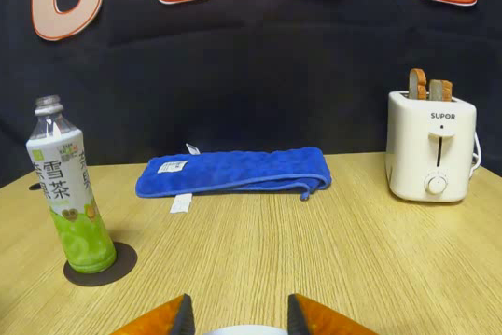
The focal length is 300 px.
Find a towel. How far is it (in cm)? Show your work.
Location: (233, 171)
Edges: (142, 173), (330, 173)
Span in pixels = 330 - 142 = 188 px
Actual span: about 40.1 cm
Distance = focal length * actual span / span in pixels = 300 * 40.1 / 188 = 64.0 cm
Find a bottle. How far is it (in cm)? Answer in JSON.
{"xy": [67, 199], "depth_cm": 29.2}
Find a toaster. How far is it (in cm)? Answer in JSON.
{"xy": [431, 146], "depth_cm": 40.8}
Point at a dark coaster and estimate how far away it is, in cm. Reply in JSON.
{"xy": [123, 262], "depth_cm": 35.5}
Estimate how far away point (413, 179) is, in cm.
44.6
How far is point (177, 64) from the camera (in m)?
0.70
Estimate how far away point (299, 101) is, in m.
0.71
